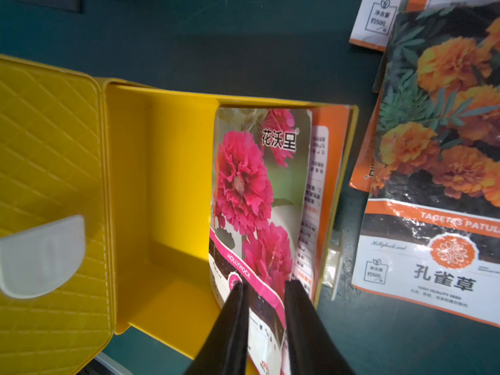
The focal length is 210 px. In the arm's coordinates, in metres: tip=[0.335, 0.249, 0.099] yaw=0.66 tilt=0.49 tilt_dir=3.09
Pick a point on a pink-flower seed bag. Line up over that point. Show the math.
Pink-flower seed bag: pixel (247, 182)
Spot straight below the gripper: (283, 280)
Offset right in the picture ≈ -0.026 m
Offset up in the picture ≈ 0.044 m
Picture right, in the arm's axes = (cos(yaw), sin(yaw)) = (cos(0.66), sin(0.66)) = (0.790, 0.613)
Picture up, in the arm's axes = (-sin(yaw), cos(yaw)) = (-0.613, 0.790)
Move = offset right × picture right + offset up × picture up = -0.026 × (0.790, 0.613) + 0.044 × (-0.613, 0.790) = (-0.048, 0.019) m
Goal = tip + move = (0.335, 0.249) + (-0.048, 0.019) = (0.287, 0.268) m
Distance to move = √((-0.048)² + 0.019²) = 0.052 m
Lined up to begin with (within 0.02 m)? 0.052 ≥ 0.02, so no
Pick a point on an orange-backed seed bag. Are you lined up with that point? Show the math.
Orange-backed seed bag: pixel (323, 182)
Spot straight below the gripper: (283, 280)
Offset right in the picture ≈ 0.018 m
Offset up in the picture ≈ 0.049 m
Picture right, in the arm's axes = (cos(yaw), sin(yaw)) = (cos(0.66), sin(0.66)) = (0.790, 0.613)
Picture up, in the arm's axes = (-sin(yaw), cos(yaw)) = (-0.613, 0.790)
Move = offset right × picture right + offset up × picture up = 0.018 × (0.790, 0.613) + 0.049 × (-0.613, 0.790) = (-0.016, 0.050) m
Goal = tip + move = (0.335, 0.249) + (-0.016, 0.050) = (0.319, 0.299) m
Distance to move = √((-0.016)² + 0.050²) = 0.052 m
Lined up (within 0.02 m)? 0.052 ≥ 0.02, so no
